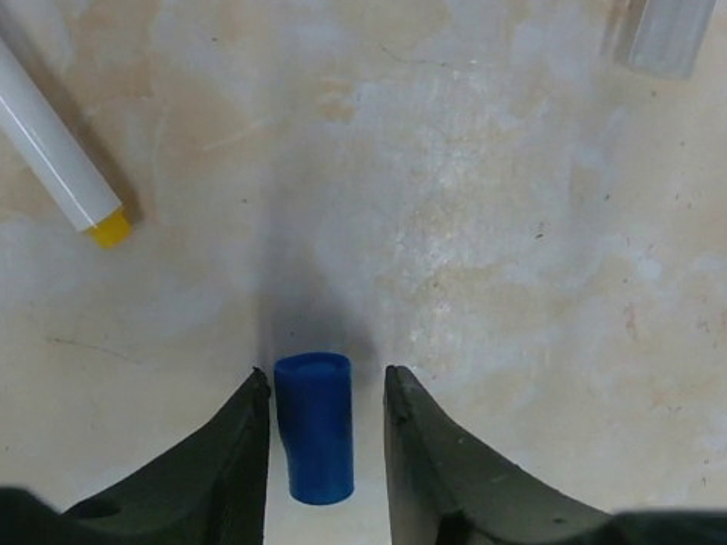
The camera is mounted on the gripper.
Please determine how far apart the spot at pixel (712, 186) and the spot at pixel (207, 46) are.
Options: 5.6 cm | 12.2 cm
12.2 cm
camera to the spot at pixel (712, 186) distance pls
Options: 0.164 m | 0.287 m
0.164 m
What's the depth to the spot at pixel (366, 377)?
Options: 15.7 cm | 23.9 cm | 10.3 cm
15.7 cm
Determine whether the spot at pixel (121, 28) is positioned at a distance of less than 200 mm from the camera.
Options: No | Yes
Yes
